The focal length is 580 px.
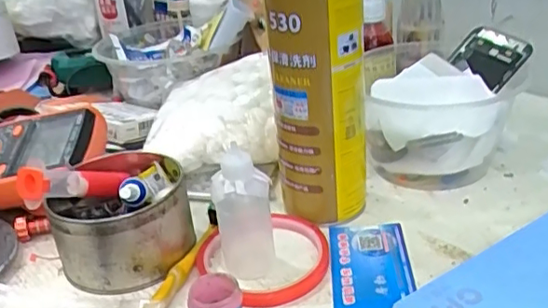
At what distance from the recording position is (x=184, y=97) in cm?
54.6

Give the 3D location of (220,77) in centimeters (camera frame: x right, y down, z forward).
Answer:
(-5.0, -7.2, 54.2)

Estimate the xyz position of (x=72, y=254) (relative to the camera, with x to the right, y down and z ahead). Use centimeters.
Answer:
(-13.1, 6.5, 37.6)

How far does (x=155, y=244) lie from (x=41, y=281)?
0.302ft

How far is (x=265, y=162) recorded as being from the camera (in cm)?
50.2

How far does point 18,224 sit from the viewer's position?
1.453 feet

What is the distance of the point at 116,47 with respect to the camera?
63.4cm

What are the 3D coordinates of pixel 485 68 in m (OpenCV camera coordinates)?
(0.176, -0.071, 0.481)

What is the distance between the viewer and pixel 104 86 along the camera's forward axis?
0.710 metres

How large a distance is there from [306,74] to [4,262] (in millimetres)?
251

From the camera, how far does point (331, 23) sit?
1.161ft

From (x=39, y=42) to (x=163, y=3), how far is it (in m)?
0.204

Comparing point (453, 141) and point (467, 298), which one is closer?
point (467, 298)

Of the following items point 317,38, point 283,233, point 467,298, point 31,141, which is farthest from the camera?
point 31,141

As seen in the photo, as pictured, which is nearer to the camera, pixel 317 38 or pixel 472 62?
pixel 317 38

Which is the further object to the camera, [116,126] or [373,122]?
[116,126]

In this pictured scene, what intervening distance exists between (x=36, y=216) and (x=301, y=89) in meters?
0.241

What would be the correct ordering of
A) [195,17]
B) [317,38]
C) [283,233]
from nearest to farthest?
1. [317,38]
2. [283,233]
3. [195,17]

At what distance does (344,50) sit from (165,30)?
392 mm

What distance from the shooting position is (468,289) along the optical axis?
32.1 centimetres

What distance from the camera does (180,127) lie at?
20.21 inches

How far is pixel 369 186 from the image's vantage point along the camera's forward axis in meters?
0.475

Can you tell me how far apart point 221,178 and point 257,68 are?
19.6 cm
